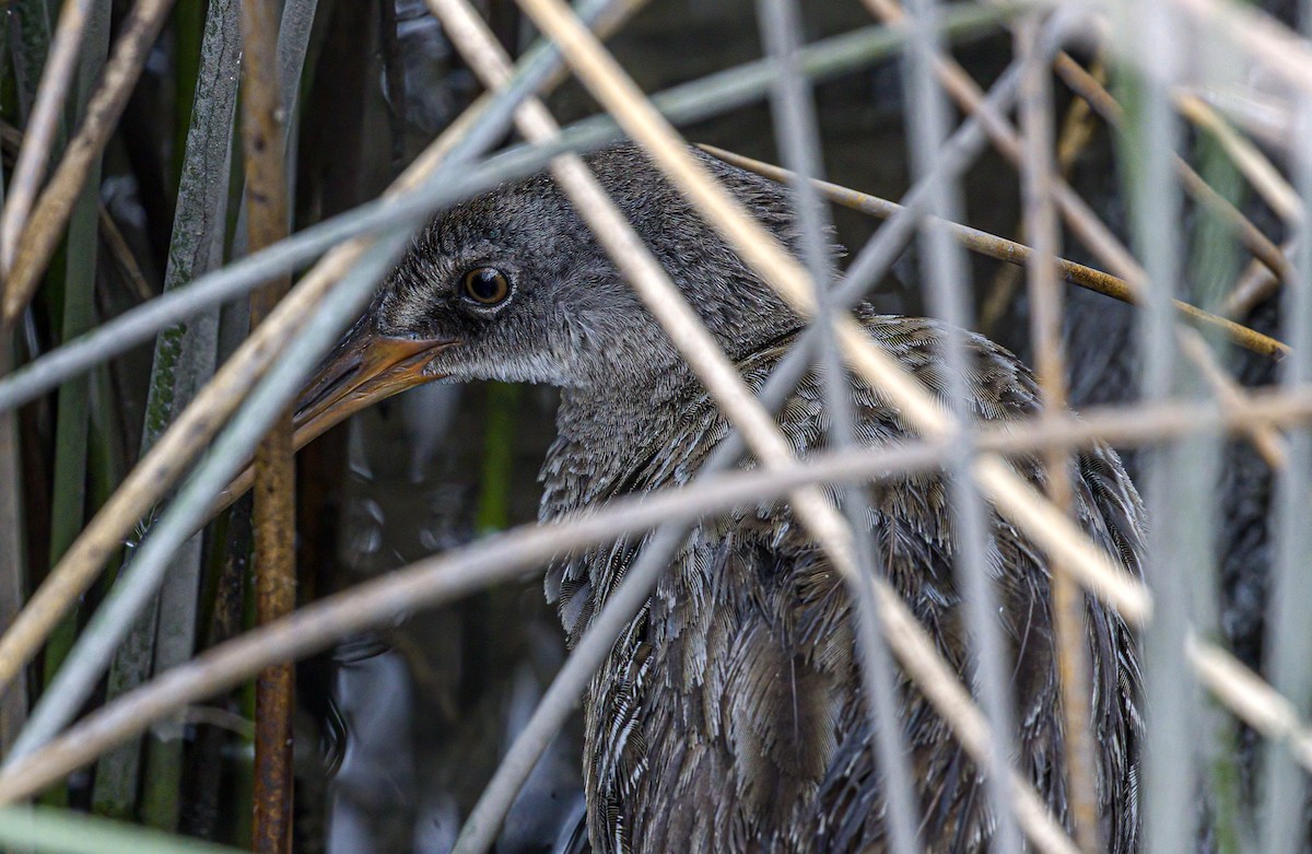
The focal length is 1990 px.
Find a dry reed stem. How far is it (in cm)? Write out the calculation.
Pixel: (1012, 256)
Opposite edges: (698, 145), (1286, 350)
Span in the image = √((1286 - 698)² + (350 - 145)²) = 623 px
Physical span ≈ 13.5 cm
Depth = focal length × physical span / span in the image = 1990 × 13.5 / 623 = 43.1 cm
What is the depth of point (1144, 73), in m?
0.287
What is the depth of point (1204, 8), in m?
0.294
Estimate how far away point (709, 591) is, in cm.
43.0
